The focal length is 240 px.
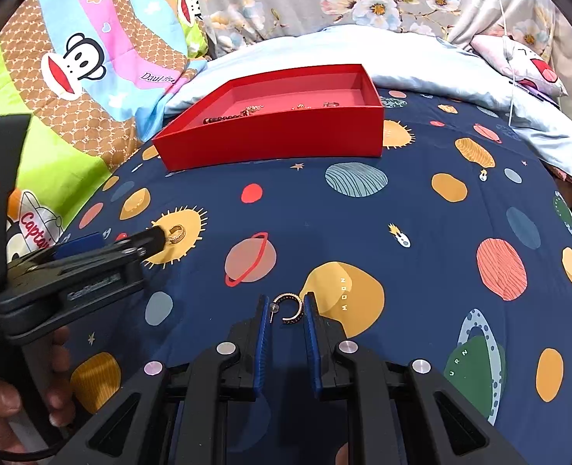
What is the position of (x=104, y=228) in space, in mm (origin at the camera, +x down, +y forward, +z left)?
(-7, 223, 213)

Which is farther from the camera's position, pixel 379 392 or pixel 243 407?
pixel 243 407

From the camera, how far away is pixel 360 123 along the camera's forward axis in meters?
0.178

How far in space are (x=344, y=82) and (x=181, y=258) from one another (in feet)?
1.224

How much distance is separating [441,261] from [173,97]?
597 millimetres

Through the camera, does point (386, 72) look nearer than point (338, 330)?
No

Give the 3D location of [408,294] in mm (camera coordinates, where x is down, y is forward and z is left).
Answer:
(33, 117, -67)

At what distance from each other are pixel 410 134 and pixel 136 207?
31.4 cm

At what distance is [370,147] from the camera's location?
7.66 inches

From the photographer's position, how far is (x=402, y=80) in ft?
1.030

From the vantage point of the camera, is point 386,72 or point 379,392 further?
point 386,72

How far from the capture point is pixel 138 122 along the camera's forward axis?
1.301 ft

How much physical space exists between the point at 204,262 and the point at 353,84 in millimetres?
371

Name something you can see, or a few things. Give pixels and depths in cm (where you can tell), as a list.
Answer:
- navy planet-print bedspread (422,200): 15.9 cm
- small hoop earring (289,308)

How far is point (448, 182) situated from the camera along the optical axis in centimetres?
16.7

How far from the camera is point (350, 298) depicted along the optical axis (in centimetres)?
12.4

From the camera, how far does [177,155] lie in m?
0.239

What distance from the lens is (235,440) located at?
0.271ft
